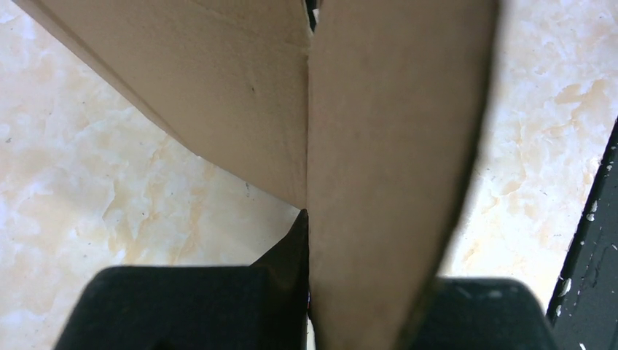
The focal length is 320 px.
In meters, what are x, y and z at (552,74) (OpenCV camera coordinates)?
(0.205, -0.086, 0.267)

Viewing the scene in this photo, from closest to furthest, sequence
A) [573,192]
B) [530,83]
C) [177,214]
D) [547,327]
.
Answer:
[547,327] → [177,214] → [573,192] → [530,83]

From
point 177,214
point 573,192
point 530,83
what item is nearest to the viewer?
point 177,214

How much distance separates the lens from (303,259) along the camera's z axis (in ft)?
0.288

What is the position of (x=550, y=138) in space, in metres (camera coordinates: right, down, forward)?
(0.192, -0.029, 0.253)

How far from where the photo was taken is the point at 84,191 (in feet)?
0.729

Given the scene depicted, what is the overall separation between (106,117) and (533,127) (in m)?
0.336

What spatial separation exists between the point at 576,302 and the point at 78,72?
41.0cm

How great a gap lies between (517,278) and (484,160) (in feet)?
0.293

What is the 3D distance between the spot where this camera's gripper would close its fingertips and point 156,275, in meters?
0.117

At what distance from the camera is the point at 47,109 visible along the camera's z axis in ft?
0.769

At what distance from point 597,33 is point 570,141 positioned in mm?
112

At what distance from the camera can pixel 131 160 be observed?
0.229 meters

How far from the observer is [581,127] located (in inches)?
10.13

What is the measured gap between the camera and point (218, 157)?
206 mm

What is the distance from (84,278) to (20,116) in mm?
132

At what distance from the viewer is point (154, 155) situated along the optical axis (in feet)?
0.759

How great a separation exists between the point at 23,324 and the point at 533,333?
0.922 feet

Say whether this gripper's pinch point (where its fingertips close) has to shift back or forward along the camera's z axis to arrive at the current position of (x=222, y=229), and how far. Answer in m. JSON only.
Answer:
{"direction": "forward", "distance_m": 0.073}

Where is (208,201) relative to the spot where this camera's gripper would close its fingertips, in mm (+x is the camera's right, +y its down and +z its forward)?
(-76, 0, 77)

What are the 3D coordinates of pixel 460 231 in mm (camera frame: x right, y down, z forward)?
(109, 42, 232)

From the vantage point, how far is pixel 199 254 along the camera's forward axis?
0.217m

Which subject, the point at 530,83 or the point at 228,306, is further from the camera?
the point at 530,83

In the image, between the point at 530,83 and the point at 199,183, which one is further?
the point at 530,83

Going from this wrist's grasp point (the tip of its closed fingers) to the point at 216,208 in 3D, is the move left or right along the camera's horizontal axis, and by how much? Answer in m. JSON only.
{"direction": "left", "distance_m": 0.070}

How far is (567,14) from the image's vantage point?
28.3cm

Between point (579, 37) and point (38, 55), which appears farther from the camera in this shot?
point (579, 37)
